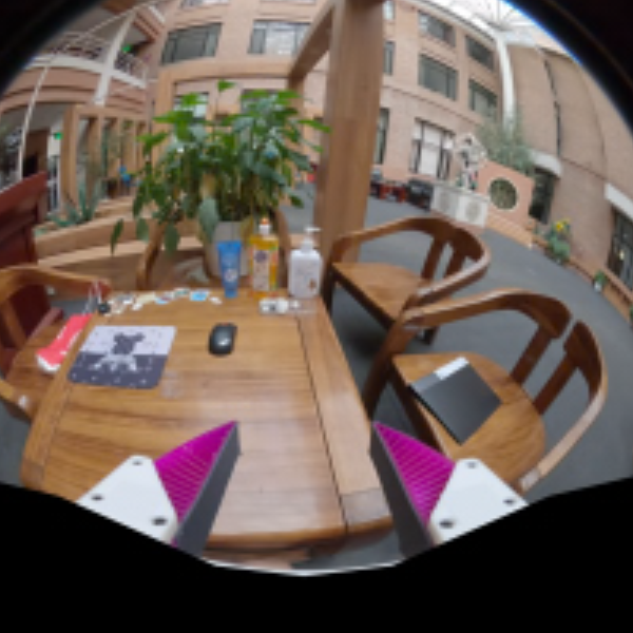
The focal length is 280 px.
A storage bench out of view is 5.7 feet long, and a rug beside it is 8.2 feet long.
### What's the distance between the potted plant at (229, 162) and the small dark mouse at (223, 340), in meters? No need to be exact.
approximately 0.85 m

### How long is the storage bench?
5.7 feet

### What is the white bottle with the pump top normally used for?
It is normally used for dispensing a liquid such as soap or lotion.

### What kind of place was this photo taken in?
It was taken in a large indoor courtyard or atrium with brick walls and many windows.

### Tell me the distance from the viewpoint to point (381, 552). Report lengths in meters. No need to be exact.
approximately 0.73 m

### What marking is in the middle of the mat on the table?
It has a dark cartoon bear-like figure in the middle.

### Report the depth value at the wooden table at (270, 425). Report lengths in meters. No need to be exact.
approximately 0.43 m

